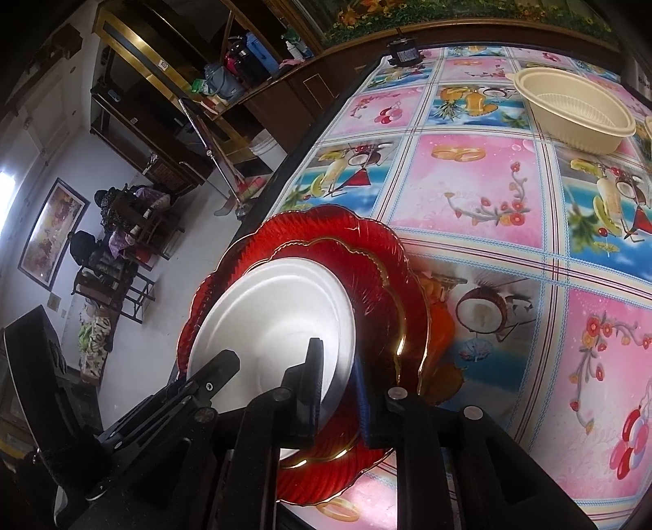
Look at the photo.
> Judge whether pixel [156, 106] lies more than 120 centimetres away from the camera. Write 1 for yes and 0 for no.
1
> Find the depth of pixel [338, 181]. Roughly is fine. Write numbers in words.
twenty-six centimetres
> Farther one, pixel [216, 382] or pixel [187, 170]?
pixel [187, 170]
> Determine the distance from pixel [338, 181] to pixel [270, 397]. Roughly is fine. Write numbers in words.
twenty-three centimetres
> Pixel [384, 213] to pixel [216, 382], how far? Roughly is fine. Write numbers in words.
eighteen centimetres
